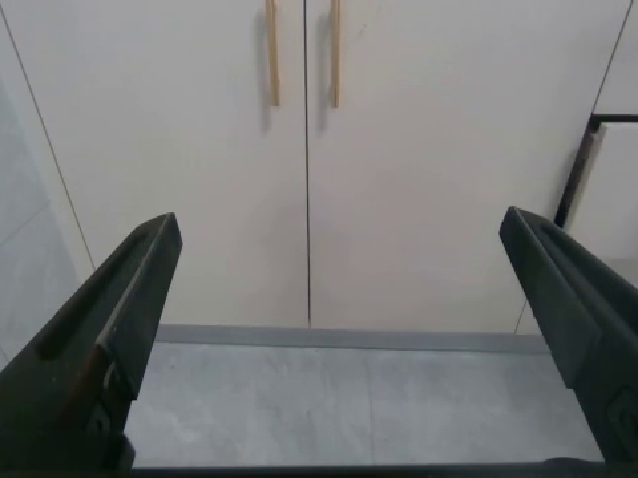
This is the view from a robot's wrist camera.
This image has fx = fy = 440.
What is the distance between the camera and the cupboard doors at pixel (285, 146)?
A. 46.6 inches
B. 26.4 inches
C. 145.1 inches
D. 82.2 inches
B.

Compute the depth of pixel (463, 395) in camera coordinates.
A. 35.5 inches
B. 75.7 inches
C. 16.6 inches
A.

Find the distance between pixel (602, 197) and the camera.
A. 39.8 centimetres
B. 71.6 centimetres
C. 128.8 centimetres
B.

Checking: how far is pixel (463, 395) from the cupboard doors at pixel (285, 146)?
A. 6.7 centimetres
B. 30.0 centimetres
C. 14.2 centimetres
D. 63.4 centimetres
D.

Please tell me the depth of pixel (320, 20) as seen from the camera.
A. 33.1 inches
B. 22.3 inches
B.

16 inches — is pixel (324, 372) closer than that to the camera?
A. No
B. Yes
A.

